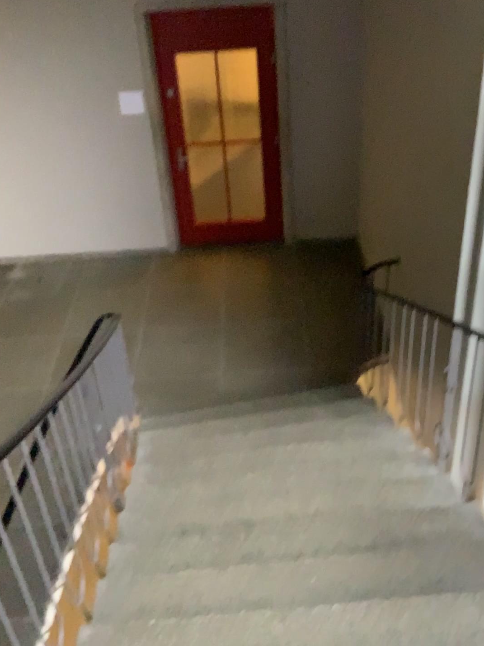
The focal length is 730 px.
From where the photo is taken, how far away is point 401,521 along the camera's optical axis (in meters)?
3.16

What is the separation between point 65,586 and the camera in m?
2.44

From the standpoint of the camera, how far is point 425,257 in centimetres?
442

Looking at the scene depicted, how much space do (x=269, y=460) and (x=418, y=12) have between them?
2598 millimetres

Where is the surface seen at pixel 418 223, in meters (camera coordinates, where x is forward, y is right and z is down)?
(4.44, 1.09, -0.62)

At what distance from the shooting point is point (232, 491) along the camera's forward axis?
3680mm

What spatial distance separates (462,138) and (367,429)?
5.93 feet

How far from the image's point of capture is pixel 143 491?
149 inches

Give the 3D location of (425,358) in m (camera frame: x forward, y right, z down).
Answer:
(4.35, 1.10, 0.22)

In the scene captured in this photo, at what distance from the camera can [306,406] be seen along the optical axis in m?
4.93

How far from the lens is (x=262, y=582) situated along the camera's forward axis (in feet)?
9.06

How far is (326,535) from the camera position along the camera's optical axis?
10.1ft

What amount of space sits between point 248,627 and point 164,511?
3.66 ft

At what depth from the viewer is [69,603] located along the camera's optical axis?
7.88ft

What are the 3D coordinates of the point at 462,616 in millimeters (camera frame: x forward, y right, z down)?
(2449, 731, 970)
